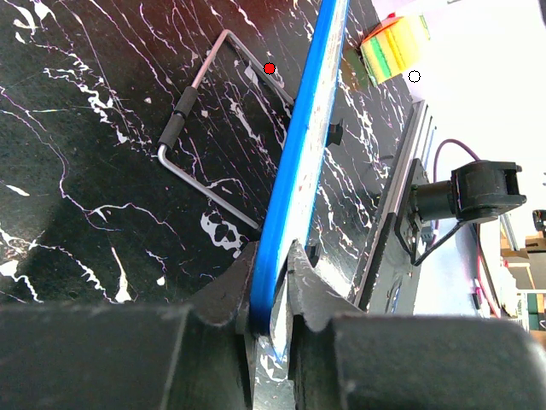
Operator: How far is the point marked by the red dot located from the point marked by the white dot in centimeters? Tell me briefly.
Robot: 49.5 cm
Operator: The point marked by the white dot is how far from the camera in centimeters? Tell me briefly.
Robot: 70.8 cm from the camera.
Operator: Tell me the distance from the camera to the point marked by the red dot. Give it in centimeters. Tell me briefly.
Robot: Roughly 34.4 cm from the viewpoint.
